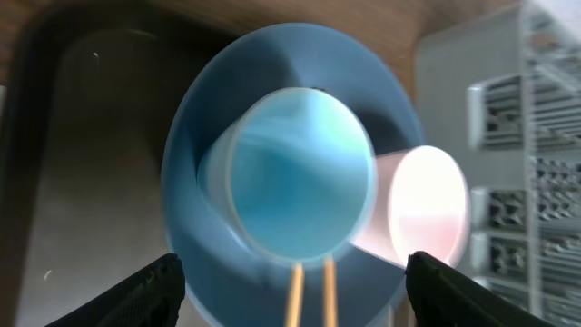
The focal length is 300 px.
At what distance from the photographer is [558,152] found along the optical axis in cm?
49.9

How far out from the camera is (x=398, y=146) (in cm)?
24.8

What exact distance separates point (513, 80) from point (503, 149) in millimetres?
59

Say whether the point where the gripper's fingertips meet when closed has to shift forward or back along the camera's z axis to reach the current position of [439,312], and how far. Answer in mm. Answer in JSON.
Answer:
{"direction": "back", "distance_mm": 26}

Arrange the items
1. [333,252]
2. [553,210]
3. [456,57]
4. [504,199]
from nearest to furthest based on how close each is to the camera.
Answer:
[333,252], [504,199], [456,57], [553,210]

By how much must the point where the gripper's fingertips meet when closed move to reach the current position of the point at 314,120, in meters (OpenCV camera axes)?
(0.011, -0.054, 0.044)

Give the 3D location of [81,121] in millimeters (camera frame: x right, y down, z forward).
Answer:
(-113, -23, 156)

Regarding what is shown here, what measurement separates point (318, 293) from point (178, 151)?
145 mm

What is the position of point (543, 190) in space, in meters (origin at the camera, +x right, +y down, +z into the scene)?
(0.412, 0.043, 0.479)

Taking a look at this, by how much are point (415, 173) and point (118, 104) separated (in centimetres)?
17.8

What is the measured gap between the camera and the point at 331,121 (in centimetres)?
14.0

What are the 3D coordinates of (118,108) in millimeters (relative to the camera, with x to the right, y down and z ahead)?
(-98, -31, 165)

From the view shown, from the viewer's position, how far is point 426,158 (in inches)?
7.04

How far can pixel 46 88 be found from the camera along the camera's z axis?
5.82 inches

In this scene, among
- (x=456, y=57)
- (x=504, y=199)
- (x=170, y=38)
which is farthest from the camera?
(x=456, y=57)

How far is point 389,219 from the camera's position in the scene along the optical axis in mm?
159

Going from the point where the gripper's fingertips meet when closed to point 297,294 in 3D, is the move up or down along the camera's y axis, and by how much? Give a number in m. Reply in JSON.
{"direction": "down", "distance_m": 0.040}

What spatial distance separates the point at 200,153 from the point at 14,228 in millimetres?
92

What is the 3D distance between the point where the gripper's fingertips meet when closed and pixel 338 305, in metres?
0.132

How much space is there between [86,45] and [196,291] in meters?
0.142

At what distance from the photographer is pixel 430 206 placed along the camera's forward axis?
195 mm

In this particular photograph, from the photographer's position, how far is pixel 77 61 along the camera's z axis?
15.6 centimetres

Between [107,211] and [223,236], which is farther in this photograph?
[223,236]

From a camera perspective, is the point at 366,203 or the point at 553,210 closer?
the point at 366,203

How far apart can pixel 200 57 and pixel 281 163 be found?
88 millimetres

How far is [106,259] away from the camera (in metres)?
0.159

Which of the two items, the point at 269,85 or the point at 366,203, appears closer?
the point at 366,203
